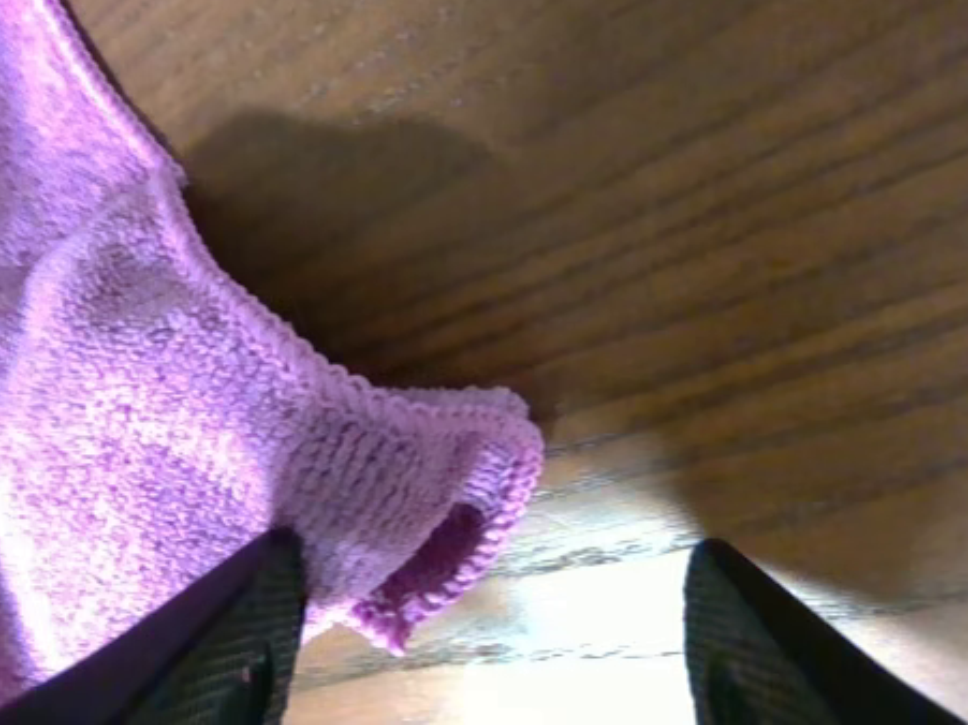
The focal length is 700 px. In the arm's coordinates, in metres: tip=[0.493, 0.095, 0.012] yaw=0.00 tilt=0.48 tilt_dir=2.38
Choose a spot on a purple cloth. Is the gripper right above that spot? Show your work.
Purple cloth: pixel (80, 421)
Going straight down, the gripper lands at: (536, 535)
Offset right in the picture ~ -0.065 m
Offset up in the picture ~ 0.019 m
Picture right, in the arm's axes = (cos(yaw), sin(yaw)) = (cos(0.00), sin(0.00)) = (1.000, 0.000)
Picture up, in the arm's axes = (-sin(yaw), cos(yaw)) = (0.000, 1.000)
Move = offset right * picture right + offset up * picture up = -0.065 * (1.000, 0.000) + 0.019 * (0.000, 1.000) = (-0.065, 0.019) m
New position = tip + move = (0.493, 0.095) + (-0.065, 0.019) = (0.428, 0.114) m
Distance to move = sqrt((-0.065)**2 + 0.019**2) = 0.068 m
Lined up (within 0.02 m)? 0.068 >= 0.02, so no
